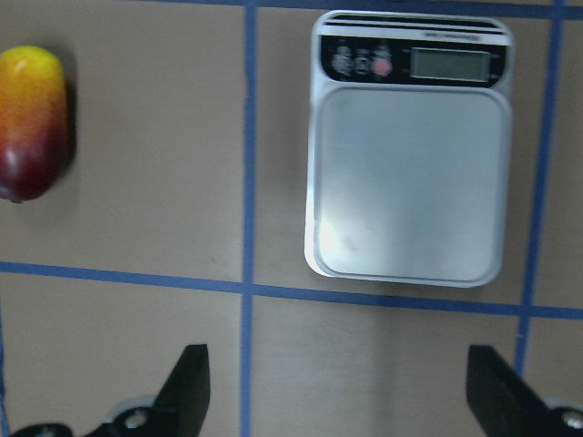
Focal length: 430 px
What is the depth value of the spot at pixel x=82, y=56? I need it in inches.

13.9 in

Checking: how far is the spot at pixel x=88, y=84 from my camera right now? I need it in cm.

35.8 cm

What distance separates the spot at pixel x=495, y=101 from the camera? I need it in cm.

32.0 cm

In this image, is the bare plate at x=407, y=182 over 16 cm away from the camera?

yes

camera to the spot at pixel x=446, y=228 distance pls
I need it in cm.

33.6 cm

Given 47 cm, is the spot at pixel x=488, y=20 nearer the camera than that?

yes

